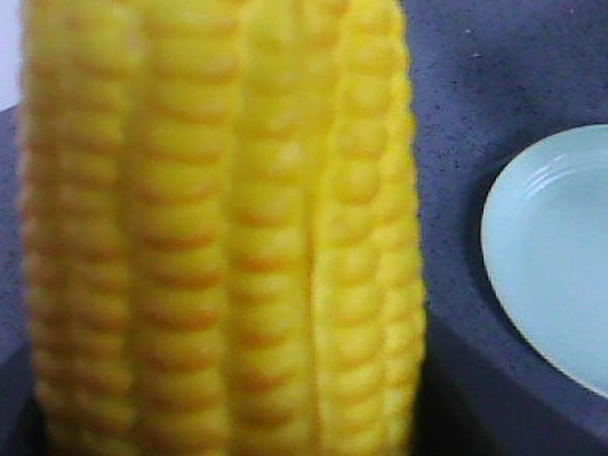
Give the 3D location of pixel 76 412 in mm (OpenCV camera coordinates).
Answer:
(-26, 21, 84)

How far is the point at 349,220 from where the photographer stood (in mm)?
82

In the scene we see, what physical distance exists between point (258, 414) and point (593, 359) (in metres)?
0.425

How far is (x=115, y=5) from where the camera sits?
70 millimetres

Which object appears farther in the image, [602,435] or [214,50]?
[602,435]

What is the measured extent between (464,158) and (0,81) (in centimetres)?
35.6

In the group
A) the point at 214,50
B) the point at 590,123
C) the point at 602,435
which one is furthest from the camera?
the point at 590,123

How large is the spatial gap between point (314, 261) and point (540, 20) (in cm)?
58.0

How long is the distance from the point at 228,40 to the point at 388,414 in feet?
0.154

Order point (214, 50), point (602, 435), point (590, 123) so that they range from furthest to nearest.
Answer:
point (590, 123) > point (602, 435) > point (214, 50)

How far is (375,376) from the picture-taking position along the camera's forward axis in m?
0.087

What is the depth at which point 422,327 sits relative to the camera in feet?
0.321

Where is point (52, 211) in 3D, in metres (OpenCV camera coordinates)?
(-0.027, -0.002, 0.078)

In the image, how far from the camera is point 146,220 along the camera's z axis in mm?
75

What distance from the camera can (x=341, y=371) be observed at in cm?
8.5

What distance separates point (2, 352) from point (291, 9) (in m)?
0.460

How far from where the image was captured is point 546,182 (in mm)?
516

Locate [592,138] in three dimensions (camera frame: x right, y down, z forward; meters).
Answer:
(0.193, -0.061, 0.526)

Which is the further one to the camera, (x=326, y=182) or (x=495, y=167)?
(x=495, y=167)

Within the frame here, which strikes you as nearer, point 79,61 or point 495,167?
point 79,61

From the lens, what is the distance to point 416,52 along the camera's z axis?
23.38 inches

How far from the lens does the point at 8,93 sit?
22.70 inches

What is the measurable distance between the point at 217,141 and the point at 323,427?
34mm
